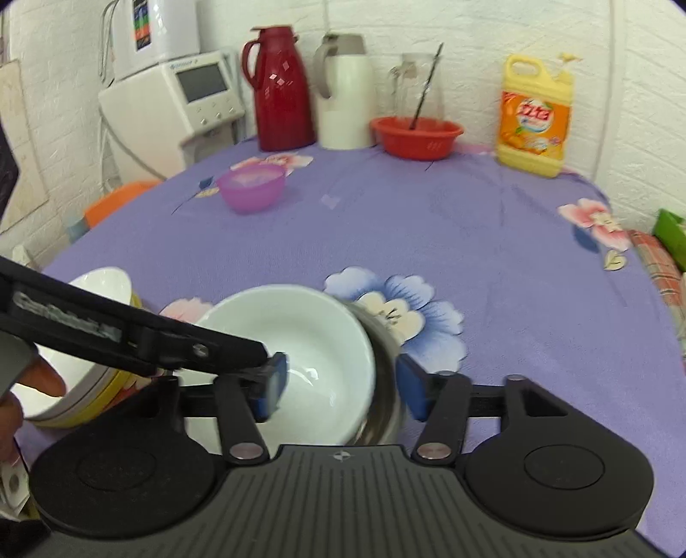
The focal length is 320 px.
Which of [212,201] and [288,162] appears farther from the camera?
[288,162]

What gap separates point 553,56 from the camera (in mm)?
437

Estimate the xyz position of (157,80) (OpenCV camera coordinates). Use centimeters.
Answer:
(-45.9, -49.4, 57.7)

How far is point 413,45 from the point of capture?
1.832 ft

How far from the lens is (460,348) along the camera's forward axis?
229 millimetres

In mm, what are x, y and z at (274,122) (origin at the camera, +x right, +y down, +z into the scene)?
(-152, -350, 638)

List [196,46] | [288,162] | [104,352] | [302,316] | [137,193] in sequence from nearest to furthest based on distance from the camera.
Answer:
[104,352] → [302,316] → [288,162] → [196,46] → [137,193]

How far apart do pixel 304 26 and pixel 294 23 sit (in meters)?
0.032

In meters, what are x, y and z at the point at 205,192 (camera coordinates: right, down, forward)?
(-0.234, -0.149, 0.497)

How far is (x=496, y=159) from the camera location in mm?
578

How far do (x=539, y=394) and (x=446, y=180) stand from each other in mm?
471

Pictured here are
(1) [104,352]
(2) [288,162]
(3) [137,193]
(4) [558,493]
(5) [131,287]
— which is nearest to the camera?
(4) [558,493]

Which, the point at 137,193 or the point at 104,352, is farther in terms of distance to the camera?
the point at 137,193

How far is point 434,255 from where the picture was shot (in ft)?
1.064

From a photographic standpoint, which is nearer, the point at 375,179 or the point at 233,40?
the point at 375,179

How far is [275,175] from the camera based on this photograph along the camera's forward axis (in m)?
0.447

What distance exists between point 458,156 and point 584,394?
0.535 m

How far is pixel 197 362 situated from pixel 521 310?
26.0 centimetres

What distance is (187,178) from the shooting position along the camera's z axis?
1.872 feet

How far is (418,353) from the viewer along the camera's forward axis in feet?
0.755

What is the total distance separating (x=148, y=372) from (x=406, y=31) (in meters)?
0.767

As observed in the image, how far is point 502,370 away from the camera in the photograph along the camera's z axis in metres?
0.208

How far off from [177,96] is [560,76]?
0.835 metres
